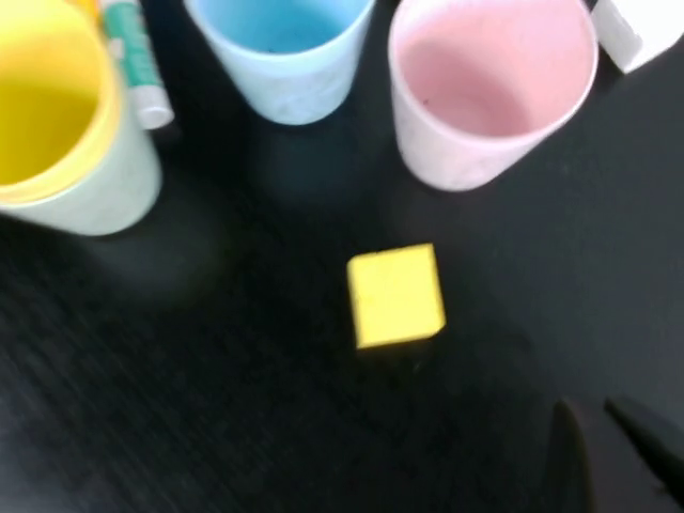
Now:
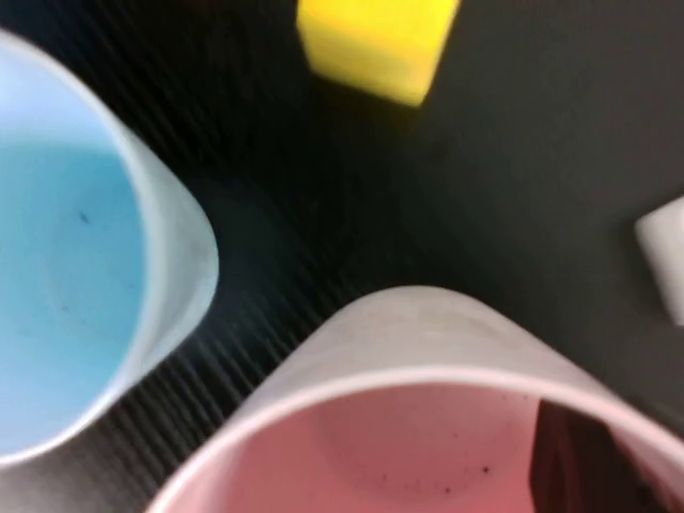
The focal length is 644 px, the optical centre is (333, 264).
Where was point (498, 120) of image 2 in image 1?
out of view
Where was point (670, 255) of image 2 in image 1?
[620, 32]
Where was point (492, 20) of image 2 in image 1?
out of view
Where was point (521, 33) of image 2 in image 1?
out of view
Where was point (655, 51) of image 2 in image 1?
out of view
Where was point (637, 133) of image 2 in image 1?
out of view
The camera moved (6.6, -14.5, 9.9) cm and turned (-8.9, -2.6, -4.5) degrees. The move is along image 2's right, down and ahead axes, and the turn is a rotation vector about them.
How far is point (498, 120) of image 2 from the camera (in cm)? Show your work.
Match in image 1: out of view, so can't triangulate
Depth ~ 19.1 cm
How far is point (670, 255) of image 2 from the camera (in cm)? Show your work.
Match in image 1: (620, 32)
Lens distortion: small
Without the rotation = (620, 32) rotated by (8.9, 2.6, 4.5) degrees = (701, -68)
Parallax in y = -68 - 255 = -323 px
Pixels from centre = -68 - 264 = -332 px
Depth = (focal length * move down - pixels from centre * move ahead) / parallax = (644 * (-14.5) - (-332) * 9.9) / (-323) = (-9338 - (-3286.8)) / (-323) = -6051.2 / (-323) = 18.7 cm
